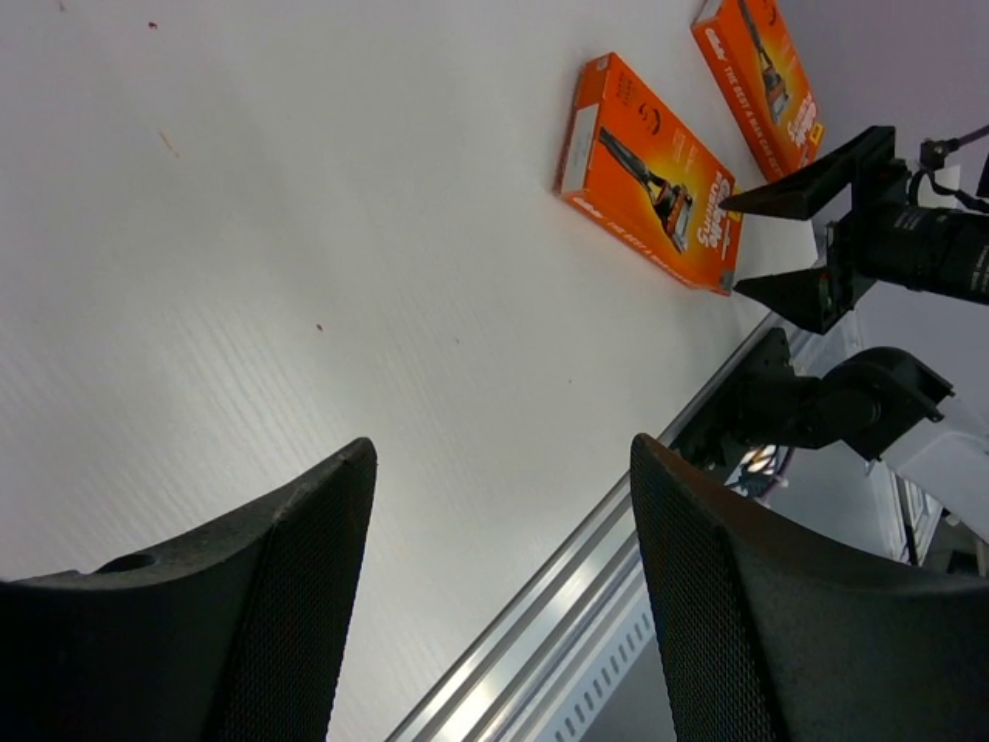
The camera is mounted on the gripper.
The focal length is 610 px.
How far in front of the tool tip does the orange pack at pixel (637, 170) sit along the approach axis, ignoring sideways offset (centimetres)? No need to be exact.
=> Approx. 29cm.
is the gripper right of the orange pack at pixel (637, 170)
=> No.
